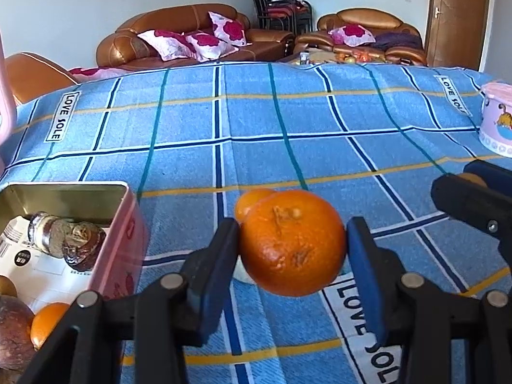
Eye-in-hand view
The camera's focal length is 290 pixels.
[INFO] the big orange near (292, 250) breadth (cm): 4.2
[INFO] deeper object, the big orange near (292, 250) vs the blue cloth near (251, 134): blue cloth
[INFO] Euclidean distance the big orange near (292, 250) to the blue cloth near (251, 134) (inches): 9.7
